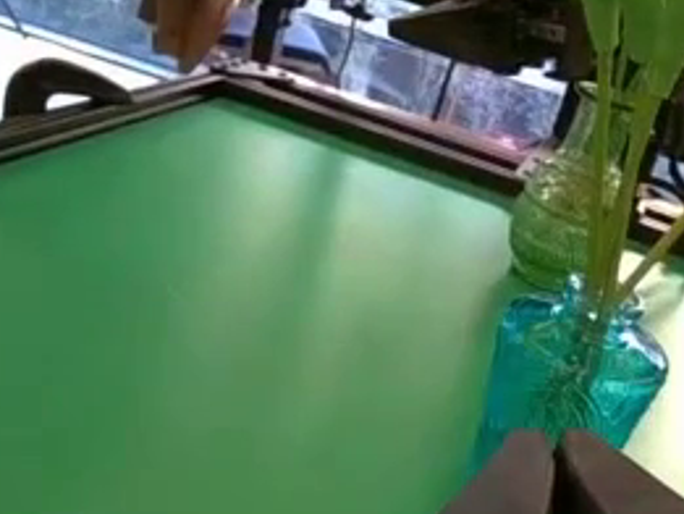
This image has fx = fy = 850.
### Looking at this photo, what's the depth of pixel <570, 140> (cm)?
56.6 cm

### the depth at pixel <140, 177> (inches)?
23.8 in

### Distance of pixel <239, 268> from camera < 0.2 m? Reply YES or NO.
NO

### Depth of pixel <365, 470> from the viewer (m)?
0.360 m

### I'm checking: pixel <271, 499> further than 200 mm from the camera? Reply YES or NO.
YES

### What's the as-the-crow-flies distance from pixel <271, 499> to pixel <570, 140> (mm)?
343 mm

